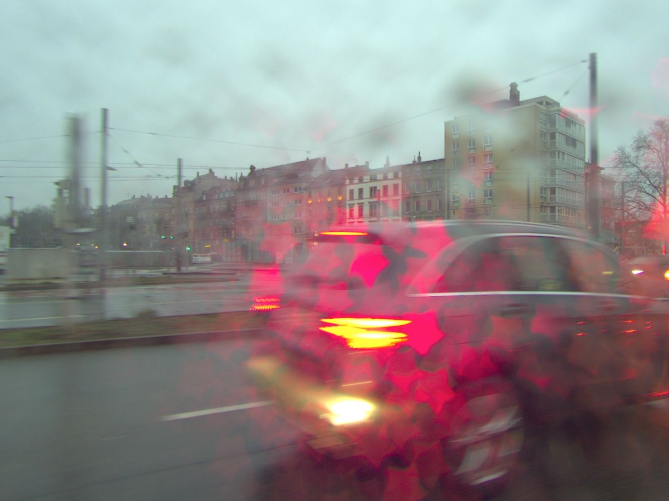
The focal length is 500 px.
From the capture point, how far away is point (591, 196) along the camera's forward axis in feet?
48.8

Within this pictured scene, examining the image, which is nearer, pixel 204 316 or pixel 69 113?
pixel 69 113

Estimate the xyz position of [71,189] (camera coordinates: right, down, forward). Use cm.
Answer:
(-420, -93, 792)

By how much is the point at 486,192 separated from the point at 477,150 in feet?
22.4

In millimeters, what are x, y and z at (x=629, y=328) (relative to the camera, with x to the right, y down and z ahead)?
(2163, 548, 3631)

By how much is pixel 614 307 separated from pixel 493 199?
77.6 meters

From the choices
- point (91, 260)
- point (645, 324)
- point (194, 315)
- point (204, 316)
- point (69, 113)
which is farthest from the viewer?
point (91, 260)

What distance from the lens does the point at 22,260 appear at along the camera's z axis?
58.8 feet

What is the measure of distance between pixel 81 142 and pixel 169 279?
12841 mm

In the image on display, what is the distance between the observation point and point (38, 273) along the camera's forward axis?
18.2 meters

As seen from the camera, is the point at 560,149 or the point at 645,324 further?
the point at 560,149

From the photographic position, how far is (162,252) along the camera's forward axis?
4537 cm

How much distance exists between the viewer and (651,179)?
18.1 m

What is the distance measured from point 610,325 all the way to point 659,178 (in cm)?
1766

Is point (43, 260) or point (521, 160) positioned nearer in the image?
point (43, 260)

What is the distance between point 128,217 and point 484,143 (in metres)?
61.7

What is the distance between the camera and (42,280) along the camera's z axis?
1696cm

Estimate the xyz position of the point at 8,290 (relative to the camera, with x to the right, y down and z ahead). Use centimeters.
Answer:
(-1155, 136, 1766)

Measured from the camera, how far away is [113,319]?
355 inches

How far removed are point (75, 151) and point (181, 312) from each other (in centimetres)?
370

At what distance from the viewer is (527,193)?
2886 inches

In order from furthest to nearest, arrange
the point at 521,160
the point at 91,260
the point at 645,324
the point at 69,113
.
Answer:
the point at 521,160 > the point at 91,260 > the point at 69,113 > the point at 645,324

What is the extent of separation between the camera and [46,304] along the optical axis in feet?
60.0
